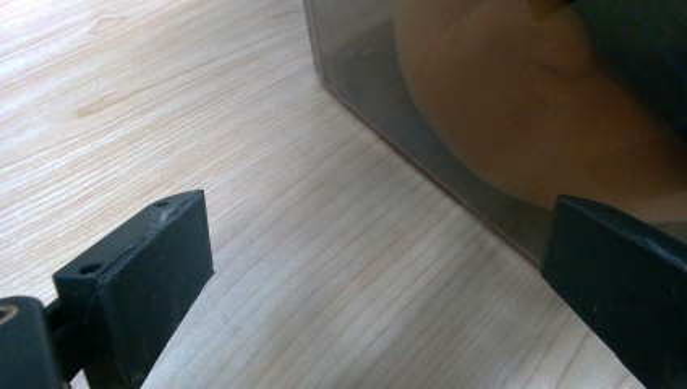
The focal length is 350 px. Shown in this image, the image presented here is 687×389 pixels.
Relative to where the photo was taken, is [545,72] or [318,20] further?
[318,20]

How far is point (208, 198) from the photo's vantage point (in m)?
0.149

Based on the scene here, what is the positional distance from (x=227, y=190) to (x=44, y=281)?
0.074 m

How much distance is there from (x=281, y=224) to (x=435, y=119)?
7.3 centimetres

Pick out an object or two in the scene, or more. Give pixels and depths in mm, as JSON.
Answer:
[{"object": "box wall", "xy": [365, 73], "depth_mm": 145}]

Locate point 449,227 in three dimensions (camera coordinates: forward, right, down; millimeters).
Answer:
(145, 44, 14)

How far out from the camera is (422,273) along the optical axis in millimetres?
136

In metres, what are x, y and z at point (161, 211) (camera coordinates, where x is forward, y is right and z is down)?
(0.077, -0.040, 0.004)

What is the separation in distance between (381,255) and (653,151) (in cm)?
8.9

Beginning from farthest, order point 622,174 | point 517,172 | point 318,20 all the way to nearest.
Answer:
point 318,20 > point 517,172 > point 622,174

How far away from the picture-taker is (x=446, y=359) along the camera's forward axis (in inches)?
4.76

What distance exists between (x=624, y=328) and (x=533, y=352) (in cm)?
6.0

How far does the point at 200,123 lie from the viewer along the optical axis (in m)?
0.168

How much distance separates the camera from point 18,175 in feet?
0.498

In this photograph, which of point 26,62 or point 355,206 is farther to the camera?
point 26,62

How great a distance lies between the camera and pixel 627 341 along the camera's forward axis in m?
0.070

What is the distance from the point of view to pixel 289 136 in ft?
0.543

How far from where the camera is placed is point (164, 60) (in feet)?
0.620
